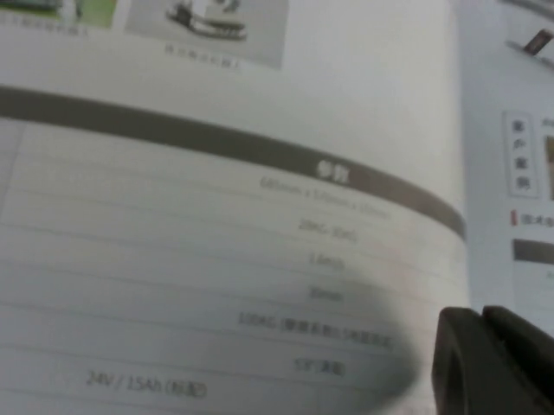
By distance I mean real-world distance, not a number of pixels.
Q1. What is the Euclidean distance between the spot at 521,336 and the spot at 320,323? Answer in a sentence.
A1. From the spot at 521,336 to the spot at 320,323 it is 4.5cm.

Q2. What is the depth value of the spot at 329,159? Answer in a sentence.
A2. The image puts the spot at 329,159 at a depth of 14.2cm.

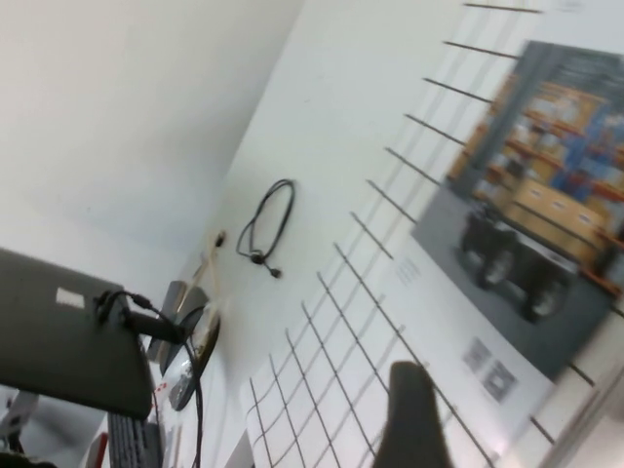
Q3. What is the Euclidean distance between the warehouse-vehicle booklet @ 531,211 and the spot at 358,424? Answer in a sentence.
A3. From the warehouse-vehicle booklet @ 531,211 to the spot at 358,424 it is 23.9cm.

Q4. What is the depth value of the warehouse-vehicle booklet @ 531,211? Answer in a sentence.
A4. The image puts the warehouse-vehicle booklet @ 531,211 at a depth of 41.7cm.

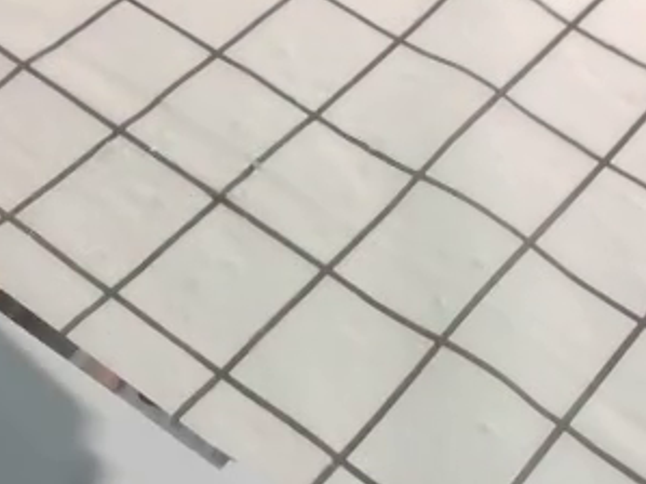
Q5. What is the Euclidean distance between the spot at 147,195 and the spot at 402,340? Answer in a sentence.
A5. From the spot at 147,195 to the spot at 402,340 it is 9.2cm.

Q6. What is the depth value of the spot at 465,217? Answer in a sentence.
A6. The image puts the spot at 465,217 at a depth of 40.7cm.

